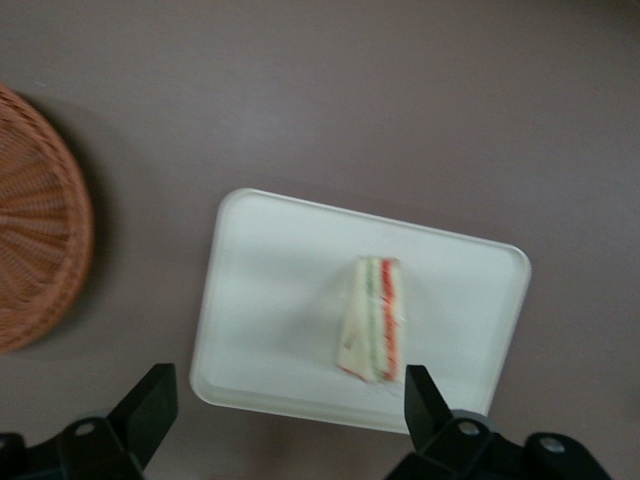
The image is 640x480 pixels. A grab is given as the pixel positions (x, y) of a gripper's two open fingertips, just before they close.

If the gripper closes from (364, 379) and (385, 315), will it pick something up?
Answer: No

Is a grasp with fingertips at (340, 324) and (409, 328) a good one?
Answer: Yes

